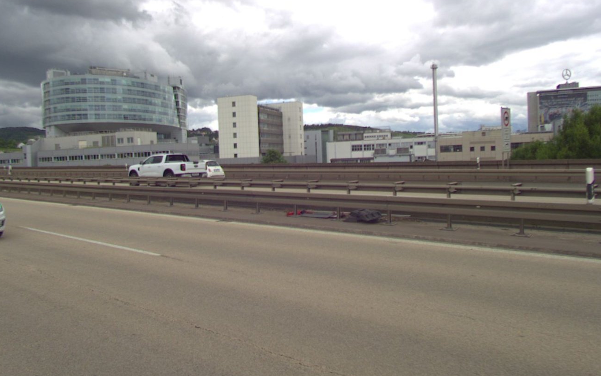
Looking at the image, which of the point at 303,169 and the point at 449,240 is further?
the point at 303,169

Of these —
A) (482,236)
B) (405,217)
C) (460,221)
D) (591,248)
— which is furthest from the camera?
(405,217)

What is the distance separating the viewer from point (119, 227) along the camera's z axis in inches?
424

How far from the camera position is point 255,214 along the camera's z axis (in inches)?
497

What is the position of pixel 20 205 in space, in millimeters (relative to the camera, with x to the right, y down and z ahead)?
(-10915, 669, 17449)

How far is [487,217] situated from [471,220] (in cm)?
33

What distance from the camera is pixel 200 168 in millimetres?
22697

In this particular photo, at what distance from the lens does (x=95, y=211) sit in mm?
14551

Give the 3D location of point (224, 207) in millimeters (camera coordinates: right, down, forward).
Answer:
(-2251, 548, 13598)

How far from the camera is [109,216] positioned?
43.4 ft

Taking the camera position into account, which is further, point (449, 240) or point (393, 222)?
point (393, 222)

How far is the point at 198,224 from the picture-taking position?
11.2 metres

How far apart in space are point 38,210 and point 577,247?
49.7ft

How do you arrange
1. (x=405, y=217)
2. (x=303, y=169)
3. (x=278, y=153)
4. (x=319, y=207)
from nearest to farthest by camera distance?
(x=405, y=217)
(x=319, y=207)
(x=303, y=169)
(x=278, y=153)

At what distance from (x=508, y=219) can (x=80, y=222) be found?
10.2 meters

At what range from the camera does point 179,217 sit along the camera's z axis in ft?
42.3

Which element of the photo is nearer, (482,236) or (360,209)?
(482,236)

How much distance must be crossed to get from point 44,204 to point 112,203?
3389mm

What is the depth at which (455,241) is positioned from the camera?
8.56 m

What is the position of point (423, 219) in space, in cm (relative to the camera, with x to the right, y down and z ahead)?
(270, 66, 1047)

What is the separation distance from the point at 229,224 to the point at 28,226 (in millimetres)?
5000

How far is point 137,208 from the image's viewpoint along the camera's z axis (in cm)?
1491

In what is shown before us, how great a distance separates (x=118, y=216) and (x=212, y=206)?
285 cm
